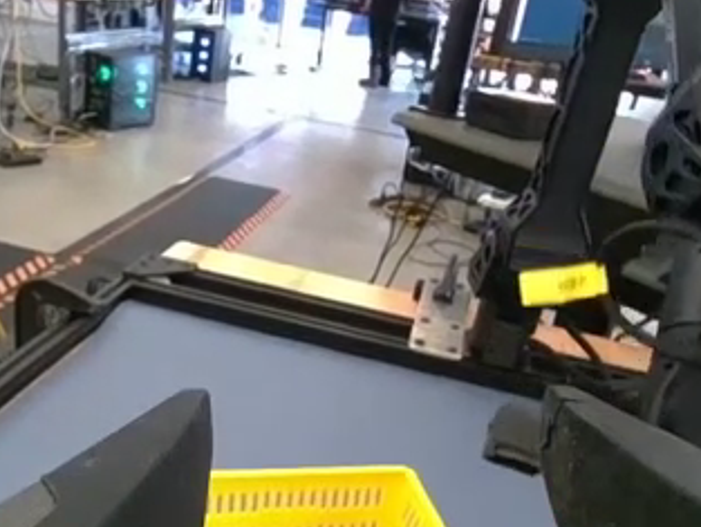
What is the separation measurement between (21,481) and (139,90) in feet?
15.158

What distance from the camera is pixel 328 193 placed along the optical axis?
4000 millimetres

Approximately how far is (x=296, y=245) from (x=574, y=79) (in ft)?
8.769

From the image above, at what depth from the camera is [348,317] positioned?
2.438 ft

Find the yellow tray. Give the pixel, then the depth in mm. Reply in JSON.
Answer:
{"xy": [254, 512], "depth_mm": 422}

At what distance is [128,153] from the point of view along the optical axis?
418.6cm

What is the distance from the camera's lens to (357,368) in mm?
668

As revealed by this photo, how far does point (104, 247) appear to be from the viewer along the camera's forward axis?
288.7 cm

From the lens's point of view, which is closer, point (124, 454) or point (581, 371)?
point (124, 454)

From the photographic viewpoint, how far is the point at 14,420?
0.512 meters

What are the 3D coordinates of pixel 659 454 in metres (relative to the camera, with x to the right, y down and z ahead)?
(0.034, 0.021, 0.081)

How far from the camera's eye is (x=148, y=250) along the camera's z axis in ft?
9.688

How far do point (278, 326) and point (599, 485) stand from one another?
2.057 feet

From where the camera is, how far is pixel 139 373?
0.599 metres

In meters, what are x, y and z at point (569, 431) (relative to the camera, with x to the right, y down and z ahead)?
(0.028, 0.022, 0.094)

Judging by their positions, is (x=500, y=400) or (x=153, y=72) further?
(x=153, y=72)

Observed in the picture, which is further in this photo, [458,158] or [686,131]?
[458,158]

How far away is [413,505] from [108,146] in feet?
13.647
